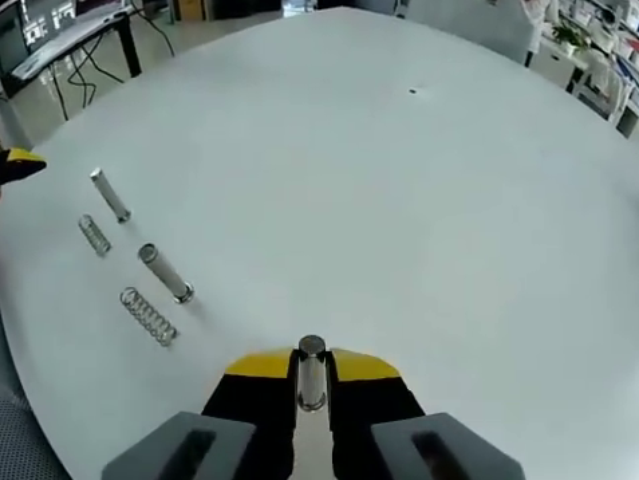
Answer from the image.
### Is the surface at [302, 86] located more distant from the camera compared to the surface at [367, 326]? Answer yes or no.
yes

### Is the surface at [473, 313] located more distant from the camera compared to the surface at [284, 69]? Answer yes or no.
no

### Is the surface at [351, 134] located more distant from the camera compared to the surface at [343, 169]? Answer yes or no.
yes

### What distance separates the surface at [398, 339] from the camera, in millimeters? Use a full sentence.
In this image, the depth of the surface at [398, 339] is roughly 174 millimetres.

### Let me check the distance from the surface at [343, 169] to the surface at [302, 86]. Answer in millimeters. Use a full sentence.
The actual distance between the surface at [343, 169] and the surface at [302, 86] is close to 211 millimetres.

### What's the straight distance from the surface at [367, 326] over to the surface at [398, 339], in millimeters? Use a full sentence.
The actual distance between the surface at [367, 326] and the surface at [398, 339] is close to 23 millimetres.

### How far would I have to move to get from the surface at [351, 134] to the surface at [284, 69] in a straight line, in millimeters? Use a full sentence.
Between the surface at [351, 134] and the surface at [284, 69], the distance is 230 millimetres.

